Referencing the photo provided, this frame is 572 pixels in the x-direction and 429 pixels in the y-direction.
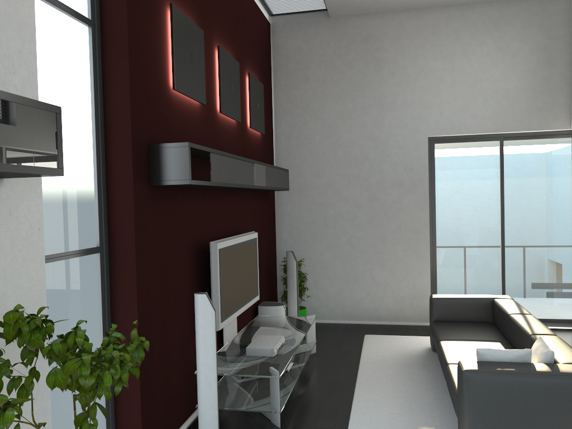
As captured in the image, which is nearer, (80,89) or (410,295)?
(80,89)

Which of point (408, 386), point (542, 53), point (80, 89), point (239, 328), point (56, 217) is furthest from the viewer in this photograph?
point (542, 53)

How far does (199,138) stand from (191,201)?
2.05ft

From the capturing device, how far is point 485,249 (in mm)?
7017

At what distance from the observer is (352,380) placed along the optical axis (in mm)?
5030

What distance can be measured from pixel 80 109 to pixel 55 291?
115cm

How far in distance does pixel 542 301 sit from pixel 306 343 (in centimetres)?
351

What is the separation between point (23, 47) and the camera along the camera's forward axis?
7.76ft

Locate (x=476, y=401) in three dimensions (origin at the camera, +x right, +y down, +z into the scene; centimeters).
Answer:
(129, 126, 334)

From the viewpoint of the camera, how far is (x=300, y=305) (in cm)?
749

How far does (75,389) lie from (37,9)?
7.33ft

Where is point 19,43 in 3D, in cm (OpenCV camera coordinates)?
(-126, -81, 234)

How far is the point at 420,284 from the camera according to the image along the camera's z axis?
23.3ft

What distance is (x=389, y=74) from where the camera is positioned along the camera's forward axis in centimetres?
711

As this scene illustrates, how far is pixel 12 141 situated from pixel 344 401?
3.65 meters

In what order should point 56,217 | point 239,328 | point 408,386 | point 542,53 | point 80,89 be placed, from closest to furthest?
point 56,217
point 80,89
point 408,386
point 239,328
point 542,53

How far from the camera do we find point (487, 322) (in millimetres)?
5697

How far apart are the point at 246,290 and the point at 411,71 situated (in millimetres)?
4012

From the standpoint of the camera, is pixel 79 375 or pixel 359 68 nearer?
pixel 79 375

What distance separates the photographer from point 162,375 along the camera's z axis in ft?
12.2

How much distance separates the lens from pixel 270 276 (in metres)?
7.11

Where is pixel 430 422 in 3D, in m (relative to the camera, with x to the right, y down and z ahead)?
(1.18, 1.69, 4.04)

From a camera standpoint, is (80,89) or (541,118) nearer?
(80,89)
